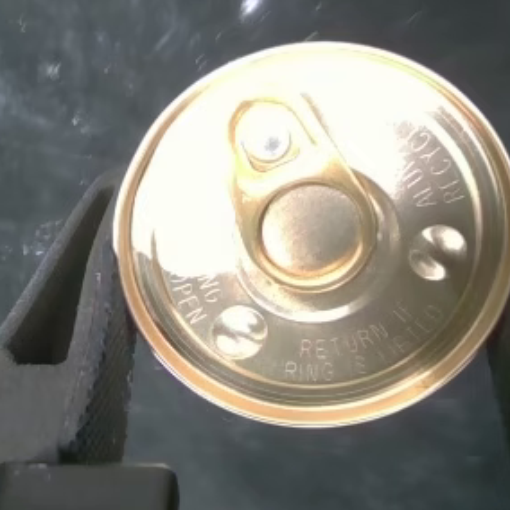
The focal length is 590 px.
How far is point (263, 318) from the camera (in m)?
0.100
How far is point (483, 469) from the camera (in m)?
0.171
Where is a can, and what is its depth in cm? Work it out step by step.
Position in the image: (318, 223)
Endpoints: (140, 145), (495, 323)
Size in pixels = √((495 − 140)² + (323 − 145)²) = 397 px
Physical size ≈ 6.8 cm
Depth = focal length × physical size / size in pixels = 590 × 6.8 / 397 = 10.1 cm
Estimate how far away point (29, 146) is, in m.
0.148
